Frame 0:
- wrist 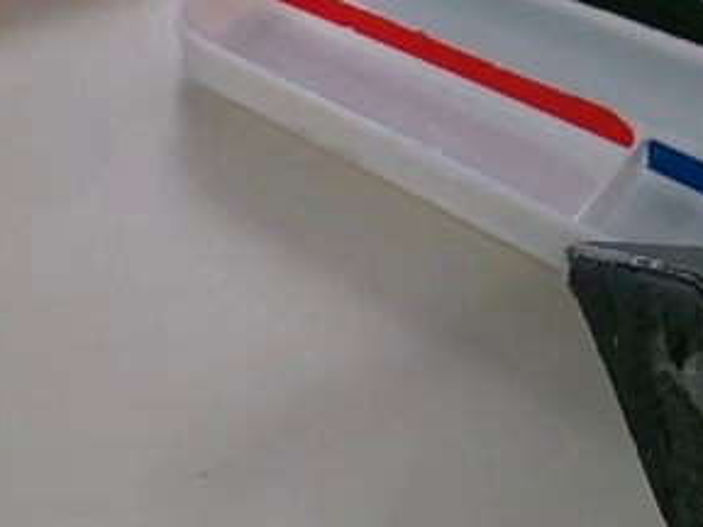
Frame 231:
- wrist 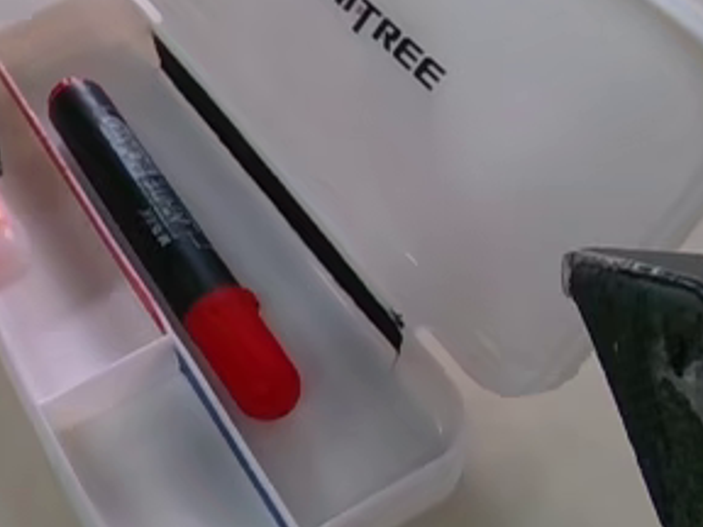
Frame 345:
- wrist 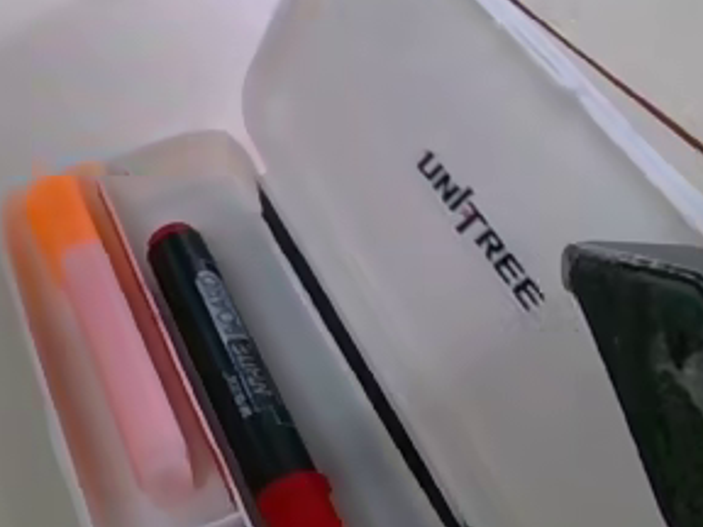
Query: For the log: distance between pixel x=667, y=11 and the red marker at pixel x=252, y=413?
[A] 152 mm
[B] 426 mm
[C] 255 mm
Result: C
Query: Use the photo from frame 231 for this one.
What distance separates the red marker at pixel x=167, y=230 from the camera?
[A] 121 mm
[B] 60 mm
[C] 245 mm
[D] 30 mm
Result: C
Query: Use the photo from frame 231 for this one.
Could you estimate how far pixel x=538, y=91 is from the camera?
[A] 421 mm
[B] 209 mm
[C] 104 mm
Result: B
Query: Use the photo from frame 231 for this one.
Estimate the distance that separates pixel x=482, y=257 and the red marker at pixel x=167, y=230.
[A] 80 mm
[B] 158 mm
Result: A
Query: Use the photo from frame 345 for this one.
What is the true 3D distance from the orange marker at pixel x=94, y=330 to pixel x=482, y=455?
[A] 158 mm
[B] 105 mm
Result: B
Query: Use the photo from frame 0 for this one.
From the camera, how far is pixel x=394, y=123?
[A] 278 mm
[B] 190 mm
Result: A
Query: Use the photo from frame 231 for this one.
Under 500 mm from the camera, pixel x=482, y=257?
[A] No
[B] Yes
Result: B
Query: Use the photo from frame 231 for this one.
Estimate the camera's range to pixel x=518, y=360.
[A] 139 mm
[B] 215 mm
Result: B
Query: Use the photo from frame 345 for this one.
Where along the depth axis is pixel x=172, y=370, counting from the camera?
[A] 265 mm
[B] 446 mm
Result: A
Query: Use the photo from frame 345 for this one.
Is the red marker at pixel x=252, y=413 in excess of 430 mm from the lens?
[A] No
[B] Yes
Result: A
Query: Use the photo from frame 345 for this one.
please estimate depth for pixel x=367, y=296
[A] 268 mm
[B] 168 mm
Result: A
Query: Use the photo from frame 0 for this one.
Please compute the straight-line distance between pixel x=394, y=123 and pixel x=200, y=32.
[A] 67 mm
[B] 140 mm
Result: A
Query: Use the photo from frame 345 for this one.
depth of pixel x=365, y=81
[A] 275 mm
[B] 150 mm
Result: A
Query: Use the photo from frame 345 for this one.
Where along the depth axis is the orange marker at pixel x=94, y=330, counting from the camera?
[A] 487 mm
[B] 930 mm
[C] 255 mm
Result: C
